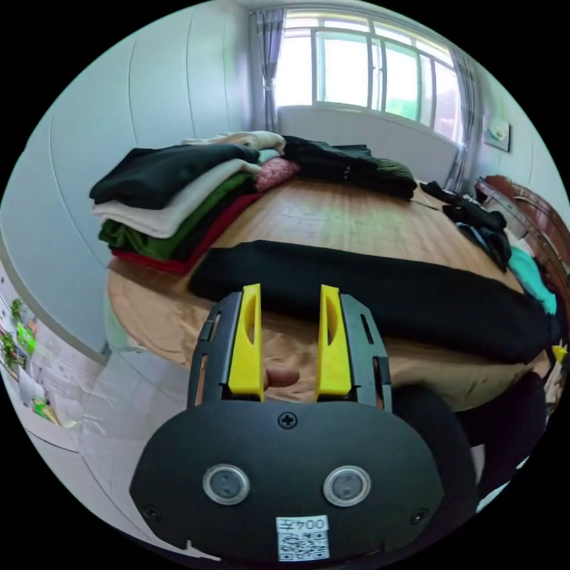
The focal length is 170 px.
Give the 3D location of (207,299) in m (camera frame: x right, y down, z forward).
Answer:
(-0.148, 0.014, 0.290)

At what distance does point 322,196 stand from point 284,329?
1.829 feet

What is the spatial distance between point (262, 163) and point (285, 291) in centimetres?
53.2

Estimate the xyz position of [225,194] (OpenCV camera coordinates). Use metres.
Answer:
(-0.157, -0.245, 0.365)

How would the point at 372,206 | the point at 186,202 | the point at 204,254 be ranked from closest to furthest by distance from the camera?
the point at 186,202
the point at 204,254
the point at 372,206

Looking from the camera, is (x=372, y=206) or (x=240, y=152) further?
(x=372, y=206)

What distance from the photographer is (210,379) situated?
0.063m

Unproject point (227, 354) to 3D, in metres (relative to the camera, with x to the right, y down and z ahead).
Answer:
(-0.029, 0.030, 0.074)

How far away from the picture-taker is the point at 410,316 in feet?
0.735

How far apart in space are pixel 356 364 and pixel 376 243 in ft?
1.301

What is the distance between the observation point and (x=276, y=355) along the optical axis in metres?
0.238

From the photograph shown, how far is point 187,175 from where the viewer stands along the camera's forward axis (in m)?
0.224

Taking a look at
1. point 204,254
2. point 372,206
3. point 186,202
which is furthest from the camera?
point 372,206

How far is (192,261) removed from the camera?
335 mm

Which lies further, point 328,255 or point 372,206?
point 372,206

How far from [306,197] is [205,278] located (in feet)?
1.635

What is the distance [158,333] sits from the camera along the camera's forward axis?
33.3 cm

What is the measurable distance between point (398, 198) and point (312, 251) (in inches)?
27.53

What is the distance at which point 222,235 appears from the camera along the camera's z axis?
0.431m

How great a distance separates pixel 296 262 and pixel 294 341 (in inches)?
5.61

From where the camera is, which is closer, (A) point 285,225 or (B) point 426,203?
(A) point 285,225

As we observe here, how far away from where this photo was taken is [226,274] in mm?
293

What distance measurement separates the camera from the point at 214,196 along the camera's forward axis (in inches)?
12.84
